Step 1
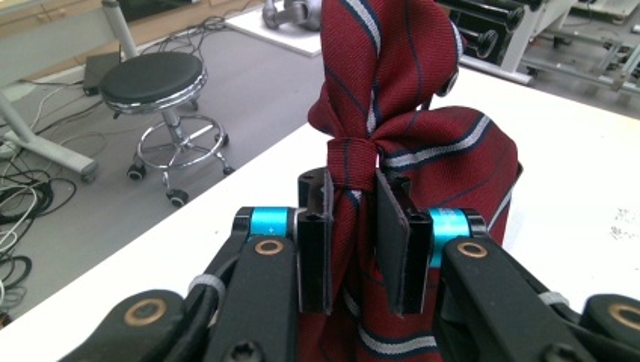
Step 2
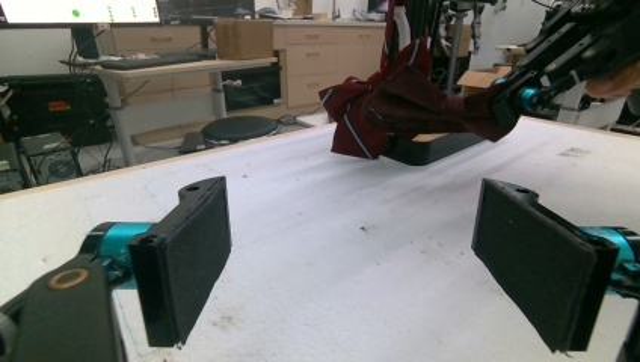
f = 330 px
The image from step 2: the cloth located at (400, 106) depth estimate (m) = 0.27
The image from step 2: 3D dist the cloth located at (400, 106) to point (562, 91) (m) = 0.12
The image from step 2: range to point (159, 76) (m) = 1.27
